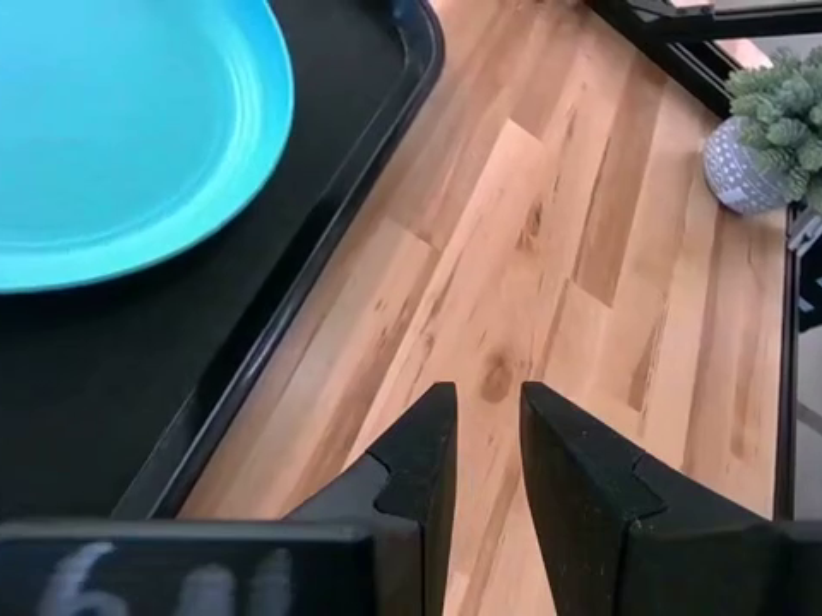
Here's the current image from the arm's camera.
[INFO] the tray near (69,390) lateral offset from the gripper axis: 17.3 cm to the left
[INFO] end effector aim correction toward the plate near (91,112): 18.9 cm to the left / 5.6 cm up
[INFO] the plate approach depth from the gripper tips: 19.9 cm
